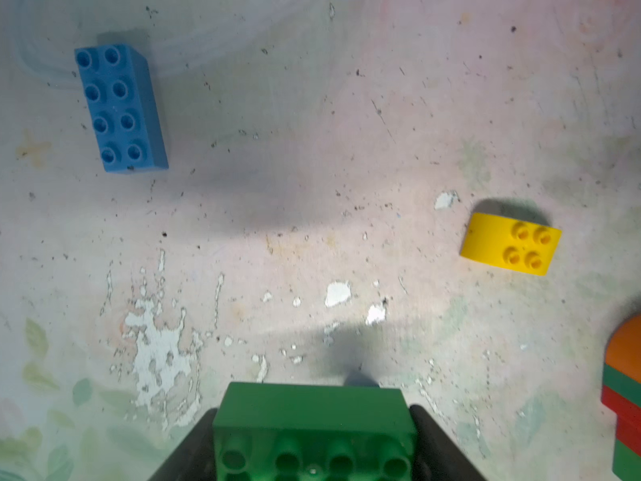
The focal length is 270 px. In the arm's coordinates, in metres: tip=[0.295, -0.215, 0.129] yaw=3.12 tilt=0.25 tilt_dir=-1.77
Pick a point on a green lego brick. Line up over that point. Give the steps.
Green lego brick: pixel (313, 417)
Where the gripper would land: (314, 410)
Gap right in the image ≈ 0.000 m
Gap up in the image ≈ 0.011 m, ignoring height (the point only appears below the landing spot because of the viewpoint)
Image right, in the arm's axes = (cos(yaw), sin(yaw)) = (cos(3.12), sin(3.12)) = (-1.000, 0.022)
Image up, in the arm's axes = (-sin(yaw), cos(yaw)) = (-0.022, -1.000)
Move = gap right × image right + gap up × image up = 0.000 × (-1.000, 0.022) + 0.011 × (-0.022, -1.000) = (0.000, -0.011) m
Target = tip + move = (0.295, -0.215) + (0.000, -0.011) = (0.295, -0.226) m
Distance to move = √(0.000² + (-0.011)²) = 0.011 m
Already lined up (within 0.02 m)? 0.011 < 0.02, so yes
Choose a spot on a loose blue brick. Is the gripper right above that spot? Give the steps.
Loose blue brick: pixel (120, 108)
Where the gripper would land: (314, 410)
Gap right in the image ≈ -0.113 m
Gap up in the image ≈ 0.119 m
Image right, in the arm's axes = (cos(yaw), sin(yaw)) = (cos(3.12), sin(3.12)) = (-1.000, 0.022)
Image up, in the arm's axes = (-sin(yaw), cos(yaw)) = (-0.022, -1.000)
Move = gap right × image right + gap up × image up = -0.113 × (-1.000, 0.022) + 0.119 × (-0.022, -1.000) = (0.110, -0.121) m
Target = tip + move = (0.295, -0.215) + (0.110, -0.121) = (0.405, -0.336) m
Distance to move = √(0.110² + (-0.121)²) = 0.164 m
Lined up (within 0.02 m)? 0.164 ≥ 0.02, so no
